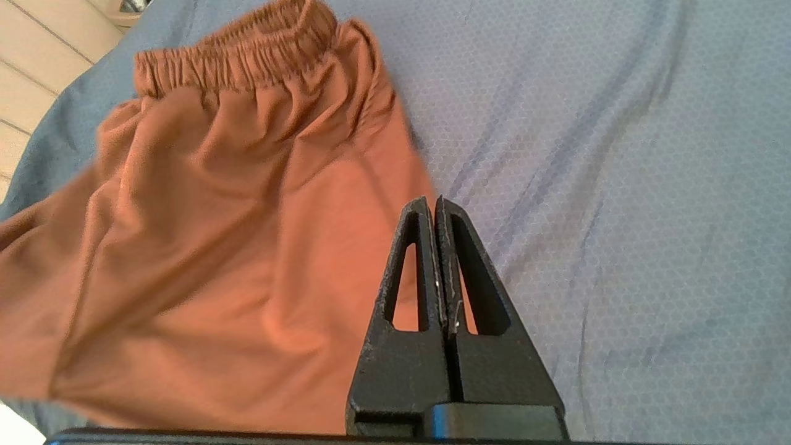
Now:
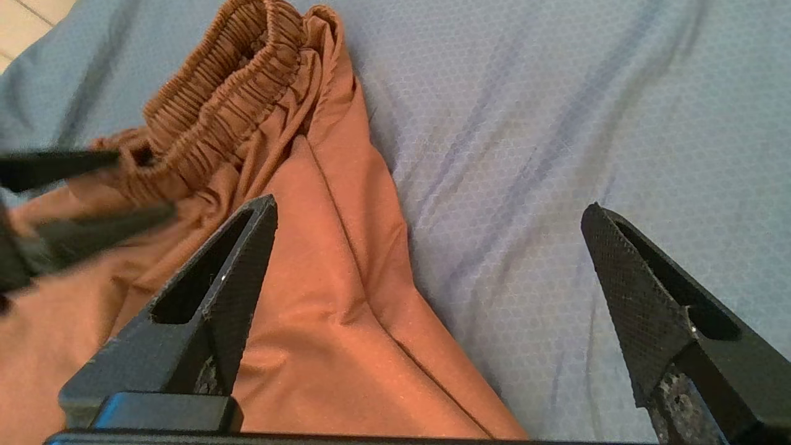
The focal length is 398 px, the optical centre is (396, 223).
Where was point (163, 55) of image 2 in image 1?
hidden
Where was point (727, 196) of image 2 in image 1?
[699, 219]
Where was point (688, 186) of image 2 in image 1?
[666, 211]
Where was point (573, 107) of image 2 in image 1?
[566, 141]
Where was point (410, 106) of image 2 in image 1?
[422, 137]
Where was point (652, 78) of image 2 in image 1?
[634, 117]
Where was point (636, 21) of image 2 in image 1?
[620, 68]
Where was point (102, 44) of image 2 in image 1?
hidden
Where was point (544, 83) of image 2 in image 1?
[540, 119]
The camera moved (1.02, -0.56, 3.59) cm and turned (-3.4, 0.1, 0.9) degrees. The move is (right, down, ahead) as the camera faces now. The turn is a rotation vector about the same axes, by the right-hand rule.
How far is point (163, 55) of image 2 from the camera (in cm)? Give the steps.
Match in image 1: hidden, so can't triangulate
Estimated depth ≈ 38.7 cm
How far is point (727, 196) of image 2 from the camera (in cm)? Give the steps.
Match in image 1: (699, 219)
Lens distortion: small
With the camera's turn undone = (699, 219) rotated by (3.4, -0.1, -0.9) degrees = (698, 191)
Parallax in x = 698 - 727 = -29 px
Pixels from centre = 698 - 396 = 302 px
Depth = (focal length × move right - pixels from centre × move ahead) / parallax = (398 × 1.02 - 302 × 3.59) / (-29) = (405.96 - 1084.18) / (-29) = -678.22 / (-29) = 23.4 cm
